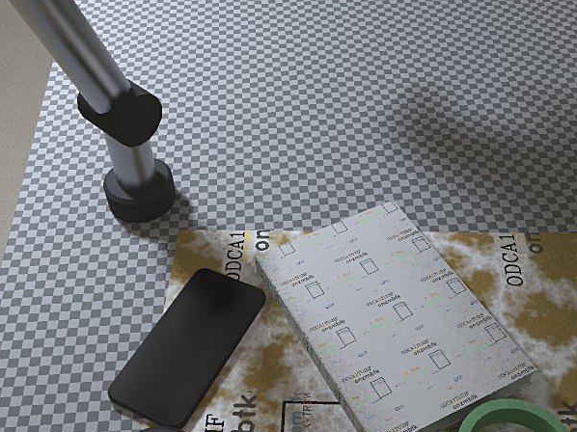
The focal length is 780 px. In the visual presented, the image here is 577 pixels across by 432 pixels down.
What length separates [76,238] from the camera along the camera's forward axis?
0.809m

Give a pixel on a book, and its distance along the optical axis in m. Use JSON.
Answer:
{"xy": [392, 327], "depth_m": 0.690}

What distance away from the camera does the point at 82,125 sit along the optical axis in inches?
36.73

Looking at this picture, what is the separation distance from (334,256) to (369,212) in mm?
67

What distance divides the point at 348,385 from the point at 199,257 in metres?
0.217

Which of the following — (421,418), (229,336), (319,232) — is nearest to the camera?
(421,418)

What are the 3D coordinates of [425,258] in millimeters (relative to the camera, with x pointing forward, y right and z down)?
(742, 130, 41)

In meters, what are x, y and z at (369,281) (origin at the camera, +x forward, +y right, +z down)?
(0.727, 0.075, 0.061)

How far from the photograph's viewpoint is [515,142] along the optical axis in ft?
2.905

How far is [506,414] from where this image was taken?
2.098 feet

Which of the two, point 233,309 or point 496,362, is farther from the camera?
point 233,309

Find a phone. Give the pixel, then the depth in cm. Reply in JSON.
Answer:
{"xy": [187, 348], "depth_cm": 70.1}

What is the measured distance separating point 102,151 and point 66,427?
349mm

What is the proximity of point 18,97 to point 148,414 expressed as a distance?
1.784 m

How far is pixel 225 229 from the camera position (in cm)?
81.1

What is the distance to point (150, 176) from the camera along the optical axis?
800 millimetres

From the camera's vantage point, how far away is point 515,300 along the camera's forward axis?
0.735m

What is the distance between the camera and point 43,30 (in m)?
0.627

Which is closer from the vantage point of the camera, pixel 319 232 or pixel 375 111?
pixel 319 232
